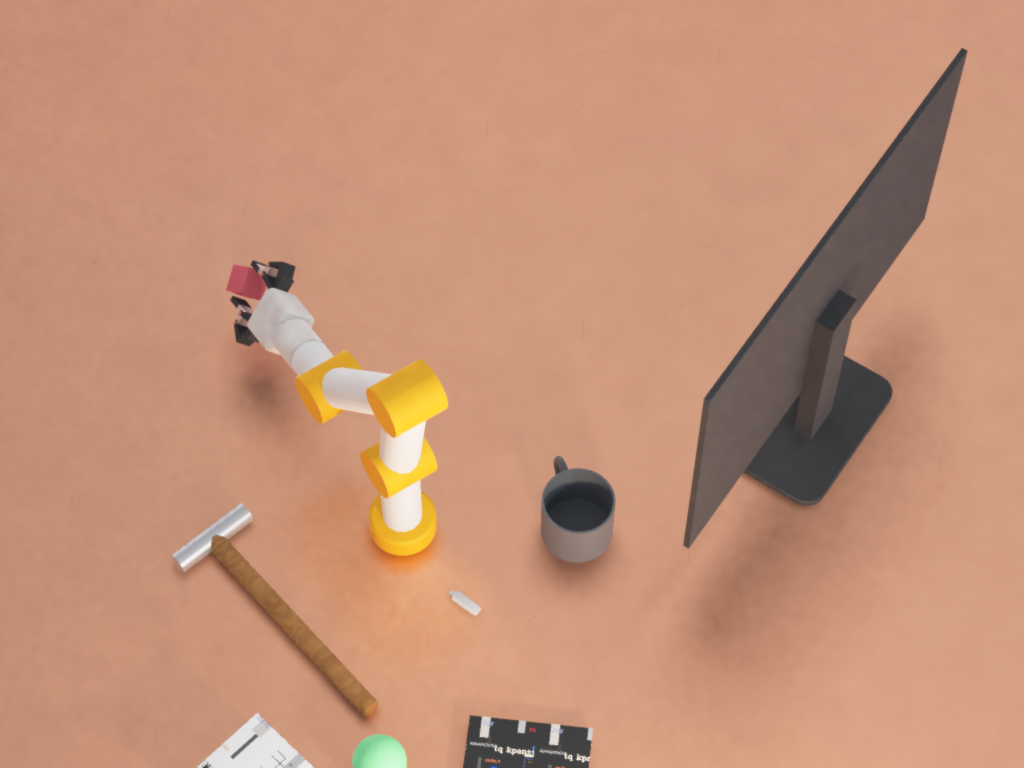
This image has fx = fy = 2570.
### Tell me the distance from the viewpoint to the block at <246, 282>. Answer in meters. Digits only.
3.3

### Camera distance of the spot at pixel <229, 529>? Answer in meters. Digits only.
3.2

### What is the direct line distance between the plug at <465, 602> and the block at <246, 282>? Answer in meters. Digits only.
0.5

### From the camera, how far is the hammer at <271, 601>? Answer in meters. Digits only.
3.2

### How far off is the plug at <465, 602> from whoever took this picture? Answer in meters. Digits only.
3.2

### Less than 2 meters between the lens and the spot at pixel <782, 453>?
No.

